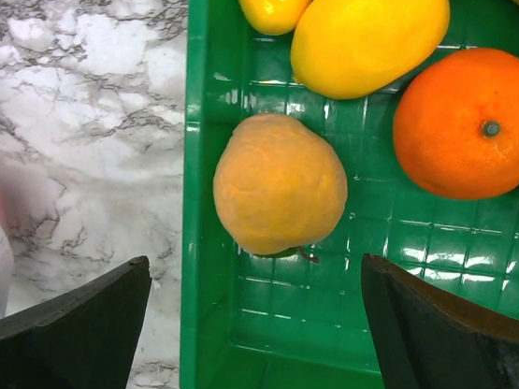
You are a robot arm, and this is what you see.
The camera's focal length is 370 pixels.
| the orange fruit @ (475, 118) L-R distance from jaws (centimetres; positive means right) | 9.8 |
| TCP lateral offset to the green tray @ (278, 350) (centimetres; count right as positive) | 1.1 |
| depth at the green tray (centimetres) | 28.5 |
| axial distance tip to the orange fruit @ (475, 118) (centimetres) | 5.7 |
